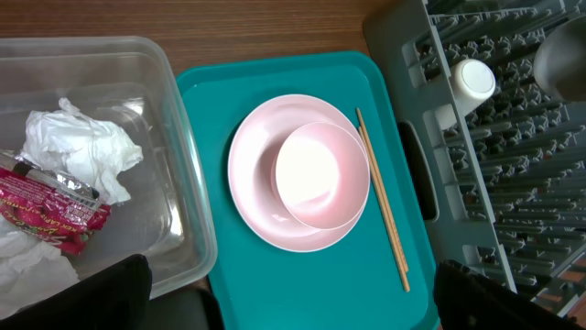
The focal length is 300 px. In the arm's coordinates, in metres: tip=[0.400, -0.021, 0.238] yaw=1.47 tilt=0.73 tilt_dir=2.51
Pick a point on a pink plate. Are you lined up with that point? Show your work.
Pink plate: at (294, 110)
Going straight down, the gripper lands at: (213, 236)
Gap right in the image ≈ 0.104 m
Gap up in the image ≈ 0.141 m
Image right, in the arm's axes = (cos(yaw), sin(yaw)) = (cos(1.47), sin(1.47)) = (0.101, 0.995)
Image up, in the arm's axes = (-sin(yaw), cos(yaw)) = (-0.995, 0.101)
Move = gap right * image right + gap up * image up = 0.104 * (0.101, 0.995) + 0.141 * (-0.995, 0.101) = (-0.130, 0.118) m
Target = tip + move = (0.400, -0.021) + (-0.130, 0.118) = (0.270, 0.097) m
Length of the move = sqrt((-0.130)^2 + 0.118^2) = 0.176 m
Lined up (within 0.02 m)? 0.176 >= 0.02, so no
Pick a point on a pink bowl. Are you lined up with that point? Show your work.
Pink bowl: at (322, 170)
Going straight down, the gripper lands at: (213, 236)
Gap right in the image ≈ 0.148 m
Gap up in the image ≈ 0.070 m
Image right, in the arm's axes = (cos(yaw), sin(yaw)) = (cos(1.47), sin(1.47)) = (0.101, 0.995)
Image up, in the arm's axes = (-sin(yaw), cos(yaw)) = (-0.995, 0.101)
Move = gap right * image right + gap up * image up = 0.148 * (0.101, 0.995) + 0.070 * (-0.995, 0.101) = (-0.055, 0.154) m
Target = tip + move = (0.400, -0.021) + (-0.055, 0.154) = (0.345, 0.133) m
Length of the move = sqrt((-0.055)^2 + 0.154^2) = 0.164 m
Lined up (within 0.02 m)? 0.164 >= 0.02, so no
